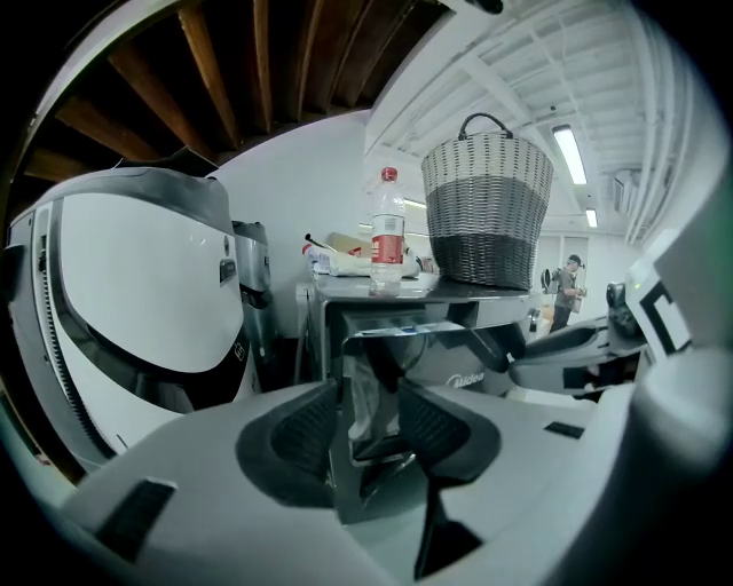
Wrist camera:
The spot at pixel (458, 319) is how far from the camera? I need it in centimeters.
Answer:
23.0 cm.
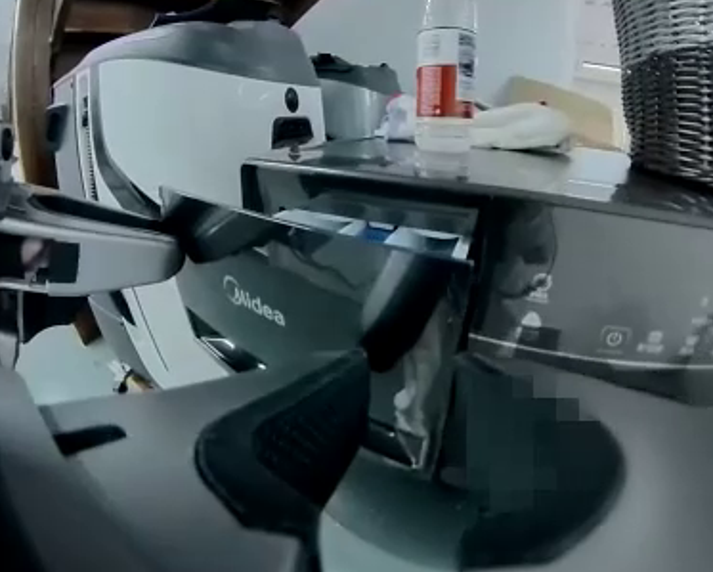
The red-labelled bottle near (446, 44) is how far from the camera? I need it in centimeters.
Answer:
19.7 cm.
